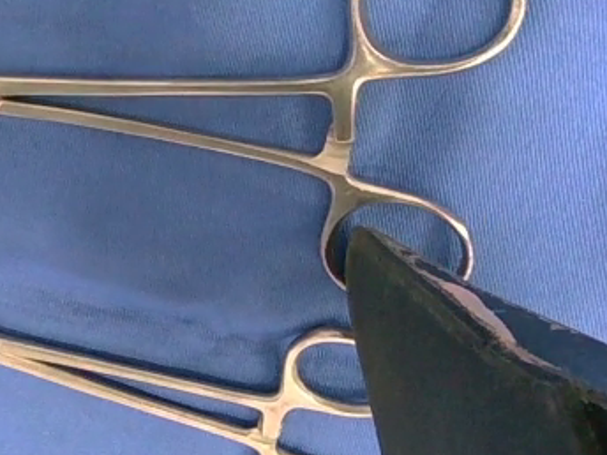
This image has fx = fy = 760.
the point at [117, 265] to the point at [251, 25] depth separation	2 cm.
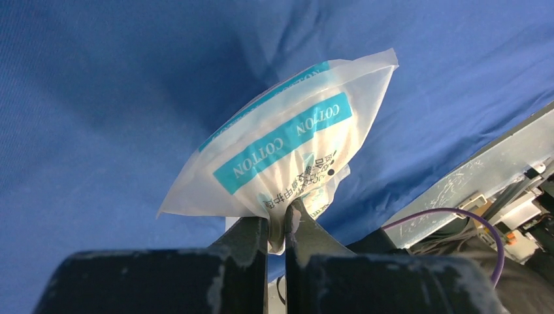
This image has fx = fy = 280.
the point at [427, 67] to the point at [110, 131] depth separation	7 cm.
